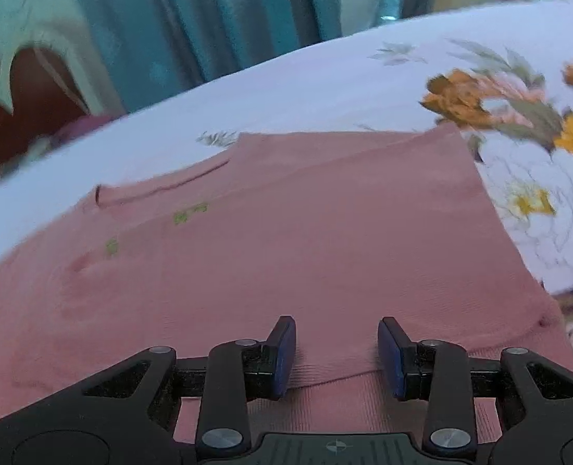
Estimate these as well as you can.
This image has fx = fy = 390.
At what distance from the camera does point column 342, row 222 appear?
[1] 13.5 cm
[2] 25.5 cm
2
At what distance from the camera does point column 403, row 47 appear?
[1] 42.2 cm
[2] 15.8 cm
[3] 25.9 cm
1
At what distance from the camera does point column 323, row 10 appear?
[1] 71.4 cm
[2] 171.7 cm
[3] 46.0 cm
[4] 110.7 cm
4
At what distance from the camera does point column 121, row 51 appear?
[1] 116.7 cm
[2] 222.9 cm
1
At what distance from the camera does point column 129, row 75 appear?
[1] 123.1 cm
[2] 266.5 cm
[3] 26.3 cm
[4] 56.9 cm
1
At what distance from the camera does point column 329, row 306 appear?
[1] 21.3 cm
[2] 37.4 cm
1
